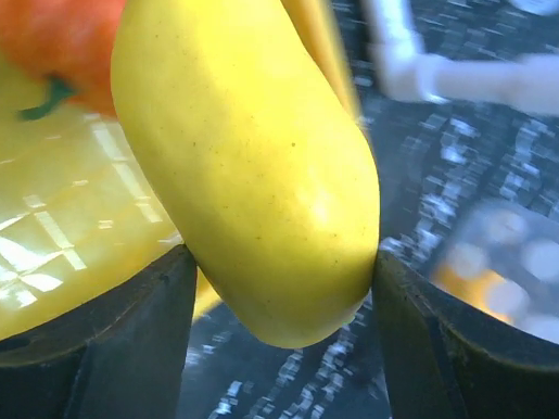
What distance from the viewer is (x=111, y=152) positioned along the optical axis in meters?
0.263

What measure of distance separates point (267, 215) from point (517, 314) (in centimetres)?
29.2

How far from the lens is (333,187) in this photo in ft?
0.380

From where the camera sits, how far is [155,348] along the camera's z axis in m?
0.101

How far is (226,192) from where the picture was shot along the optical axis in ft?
0.374

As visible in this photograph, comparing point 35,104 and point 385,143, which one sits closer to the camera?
point 35,104

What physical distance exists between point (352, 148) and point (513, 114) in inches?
17.08

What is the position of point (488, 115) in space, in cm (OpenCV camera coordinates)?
(20.8, -9.3, 45.8)

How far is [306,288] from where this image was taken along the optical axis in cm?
12.3

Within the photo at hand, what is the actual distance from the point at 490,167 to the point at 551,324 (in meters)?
0.207

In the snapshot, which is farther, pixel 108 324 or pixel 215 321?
pixel 215 321

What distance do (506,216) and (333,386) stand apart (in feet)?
0.680

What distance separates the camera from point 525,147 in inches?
20.06

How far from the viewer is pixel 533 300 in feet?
1.088

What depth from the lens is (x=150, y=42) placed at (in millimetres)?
110

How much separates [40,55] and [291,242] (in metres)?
0.145

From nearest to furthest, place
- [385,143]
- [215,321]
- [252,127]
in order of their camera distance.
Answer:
[252,127] < [215,321] < [385,143]

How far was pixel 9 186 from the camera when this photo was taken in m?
0.239

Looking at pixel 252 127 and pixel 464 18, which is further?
pixel 464 18

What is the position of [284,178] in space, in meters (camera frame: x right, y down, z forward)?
(0.001, -0.007, 0.111)

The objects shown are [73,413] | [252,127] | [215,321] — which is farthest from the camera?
[215,321]

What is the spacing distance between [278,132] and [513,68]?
0.221m

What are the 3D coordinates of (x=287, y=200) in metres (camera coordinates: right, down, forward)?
(0.002, -0.002, 0.112)
